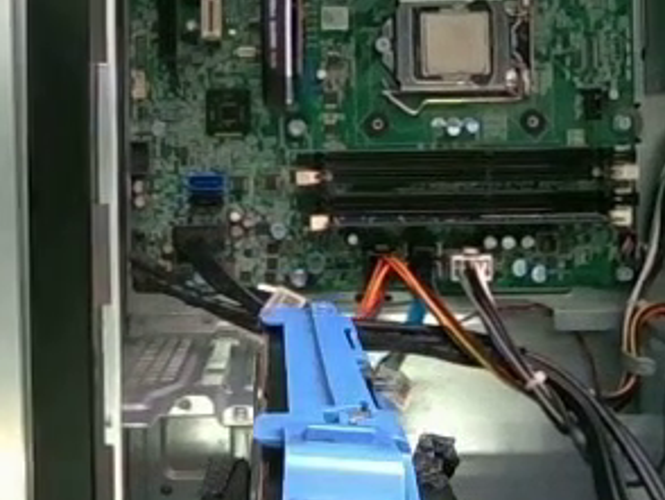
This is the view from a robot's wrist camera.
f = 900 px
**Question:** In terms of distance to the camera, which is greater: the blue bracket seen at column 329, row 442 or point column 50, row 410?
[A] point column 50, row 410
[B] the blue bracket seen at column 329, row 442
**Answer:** A

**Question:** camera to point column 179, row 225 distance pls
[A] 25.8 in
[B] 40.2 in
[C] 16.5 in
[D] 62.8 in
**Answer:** C

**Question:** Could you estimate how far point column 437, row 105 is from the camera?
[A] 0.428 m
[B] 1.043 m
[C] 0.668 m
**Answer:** A

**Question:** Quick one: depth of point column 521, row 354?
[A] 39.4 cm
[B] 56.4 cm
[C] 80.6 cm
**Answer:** A

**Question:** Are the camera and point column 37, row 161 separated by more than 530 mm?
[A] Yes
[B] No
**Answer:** B

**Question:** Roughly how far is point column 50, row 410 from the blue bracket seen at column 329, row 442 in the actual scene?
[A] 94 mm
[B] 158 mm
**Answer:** B

